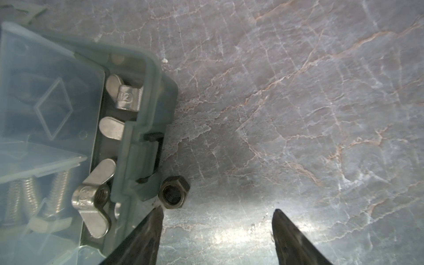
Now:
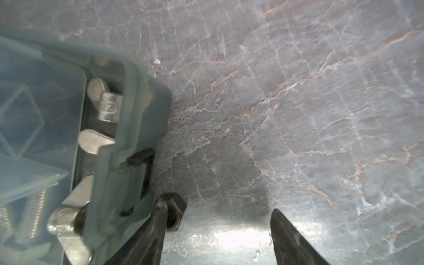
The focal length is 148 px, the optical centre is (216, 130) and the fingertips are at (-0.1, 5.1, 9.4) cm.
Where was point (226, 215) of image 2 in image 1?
[225, 192]
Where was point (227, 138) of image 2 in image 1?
[225, 125]
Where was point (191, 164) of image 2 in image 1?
[194, 148]
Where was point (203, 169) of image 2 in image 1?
[204, 152]
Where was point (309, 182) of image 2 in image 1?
[296, 162]
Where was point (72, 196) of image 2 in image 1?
[91, 176]
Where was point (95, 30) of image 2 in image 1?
[112, 35]
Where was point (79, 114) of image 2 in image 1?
[98, 105]
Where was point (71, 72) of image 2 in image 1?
[93, 69]
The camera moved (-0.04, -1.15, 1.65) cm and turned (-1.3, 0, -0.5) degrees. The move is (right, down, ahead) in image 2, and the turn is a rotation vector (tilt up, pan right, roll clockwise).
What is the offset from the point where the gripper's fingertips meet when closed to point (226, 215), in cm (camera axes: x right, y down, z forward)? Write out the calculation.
Same point in image 1: (225, 192)
Lens distortion: small
Without the rotation = (225, 192) rotated by (1.3, 0, 0.5) degrees = (224, 188)
Parallax in y = 188 - 215 = -27 px
Pixels from centre = 188 - 130 = 58 px
Depth = (focal length × move down - pixels from centre × move ahead) / parallax = (148 × (-1.15) - 58 × 1.65) / (-27) = (-170.2 - 95.7) / (-27) = -265.9 / (-27) = 9.8 cm
Right of the camera ≈ 0.6 cm
Down from the camera ≈ 5.2 cm
From the fingertips = (right, down, depth) - fingertips = (0.6, 5.2, 9.8) - (-0.1, 5.1, 9.4) = (0.7, 0.1, 0.4) cm
Between the fingers? yes
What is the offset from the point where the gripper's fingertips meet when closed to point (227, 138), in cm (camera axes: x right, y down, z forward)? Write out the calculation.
Same point in image 1: (225, 125)
Lens distortion: small
Without the rotation = (225, 125) rotated by (1.3, 0, 0.5) degrees = (225, 122)
Parallax in y = 122 - 138 = -16 px
Pixels from centre = 122 - 130 = -8 px
Depth = (focal length × move down - pixels from centre × move ahead) / parallax = (148 × (-1.15) - (-8) × 1.65) / (-16) = (-170.2 - (-13.2)) / (-16) = -157 / (-16) = 9.8 cm
Right of the camera = (x - centre x) × depth / focal length = (227 - 216) × 9.8 / 148 = 0.7 cm
Down from the camera = (y - centre y) × depth / focal length = (138 - 130) × 9.8 / 148 = 0.5 cm
From the fingertips = (right, down, depth) - fingertips = (0.7, 0.5, 9.8) - (-0.1, 5.1, 9.4) = (0.8, -4.6, 0.4) cm
Between the fingers? no
